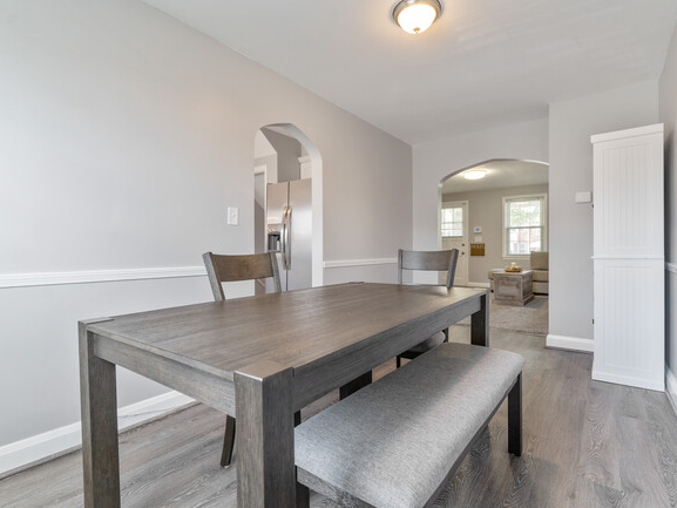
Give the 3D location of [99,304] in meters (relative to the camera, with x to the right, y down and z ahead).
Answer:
(-1.25, 0.26, 1.86)

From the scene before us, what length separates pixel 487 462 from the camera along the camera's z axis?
1506 millimetres

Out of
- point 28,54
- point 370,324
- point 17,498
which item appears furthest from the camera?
point 28,54

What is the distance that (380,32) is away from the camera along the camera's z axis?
226cm

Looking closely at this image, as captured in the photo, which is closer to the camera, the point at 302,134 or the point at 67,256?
the point at 67,256

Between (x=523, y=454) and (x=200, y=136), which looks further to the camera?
(x=200, y=136)

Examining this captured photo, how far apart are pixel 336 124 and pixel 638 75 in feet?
8.48

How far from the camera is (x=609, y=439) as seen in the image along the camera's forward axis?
65.9 inches

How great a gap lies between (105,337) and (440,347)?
1257 millimetres

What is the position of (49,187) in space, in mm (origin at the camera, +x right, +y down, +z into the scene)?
(-1376, -320, 1698)

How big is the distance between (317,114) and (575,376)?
9.96 ft

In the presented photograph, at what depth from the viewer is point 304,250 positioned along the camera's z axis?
3.61 metres

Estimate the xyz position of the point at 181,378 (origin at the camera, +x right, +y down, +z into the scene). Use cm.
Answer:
(-33, 26, 74)

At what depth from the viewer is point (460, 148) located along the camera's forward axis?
14.0 ft

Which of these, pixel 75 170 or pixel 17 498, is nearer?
pixel 17 498

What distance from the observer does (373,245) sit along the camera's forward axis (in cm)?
399

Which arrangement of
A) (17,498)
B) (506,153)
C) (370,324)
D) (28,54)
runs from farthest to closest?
(506,153)
(28,54)
(17,498)
(370,324)

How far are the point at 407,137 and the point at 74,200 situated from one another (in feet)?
11.8

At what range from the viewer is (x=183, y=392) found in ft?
2.40

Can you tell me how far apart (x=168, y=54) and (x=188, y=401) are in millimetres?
2138

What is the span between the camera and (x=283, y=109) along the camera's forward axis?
2882 millimetres

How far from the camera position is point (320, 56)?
8.45ft

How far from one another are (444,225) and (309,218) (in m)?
6.61
